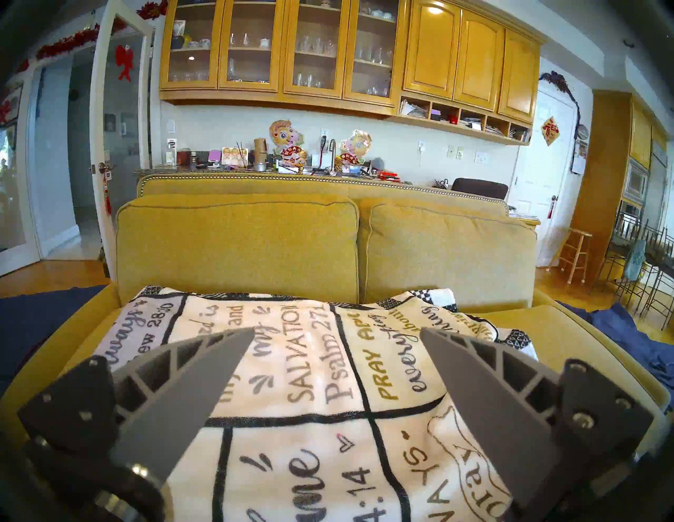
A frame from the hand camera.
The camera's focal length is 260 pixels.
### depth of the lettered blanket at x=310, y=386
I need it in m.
0.335 metres

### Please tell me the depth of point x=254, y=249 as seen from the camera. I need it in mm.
608 millimetres

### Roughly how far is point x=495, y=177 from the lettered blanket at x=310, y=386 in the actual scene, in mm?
2902 millimetres

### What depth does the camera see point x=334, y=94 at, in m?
1.729 metres

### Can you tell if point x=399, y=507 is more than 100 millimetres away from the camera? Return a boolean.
true

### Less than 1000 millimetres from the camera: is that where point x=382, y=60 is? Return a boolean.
false

